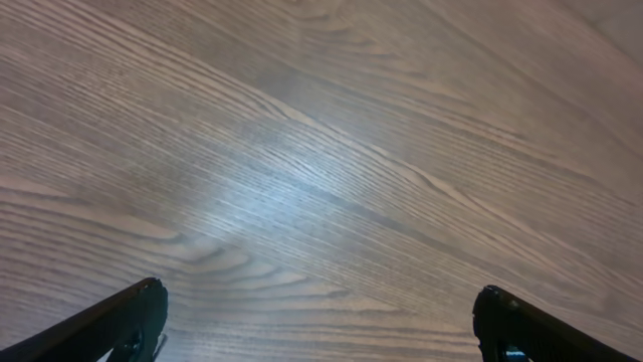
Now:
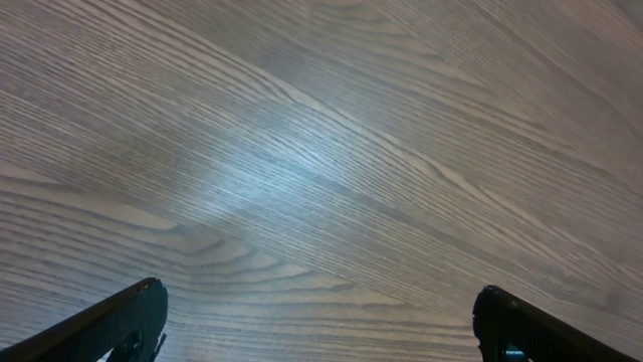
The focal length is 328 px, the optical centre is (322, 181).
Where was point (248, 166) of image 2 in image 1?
[246, 178]
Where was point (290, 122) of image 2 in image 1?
[285, 137]
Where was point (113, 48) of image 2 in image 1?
[121, 73]
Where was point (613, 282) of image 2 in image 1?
[607, 287]
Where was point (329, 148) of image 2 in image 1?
[321, 160]
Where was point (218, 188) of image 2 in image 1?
[217, 199]
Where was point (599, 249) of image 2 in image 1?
[590, 255]
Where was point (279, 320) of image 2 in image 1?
[277, 326]
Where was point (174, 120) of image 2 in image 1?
[176, 137]
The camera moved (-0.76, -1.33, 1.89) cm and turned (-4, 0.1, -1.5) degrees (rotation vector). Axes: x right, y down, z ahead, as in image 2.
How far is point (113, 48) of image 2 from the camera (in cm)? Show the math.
Match in image 1: (121, 73)
Lens distortion: small
With the camera's turn undone = (121, 73) rotated by (4, -0.1, 1.5) degrees = (118, 41)
Shift in y = 41 − 48 = -7 px, too small to triangulate
Estimated depth ≈ 26.7 cm
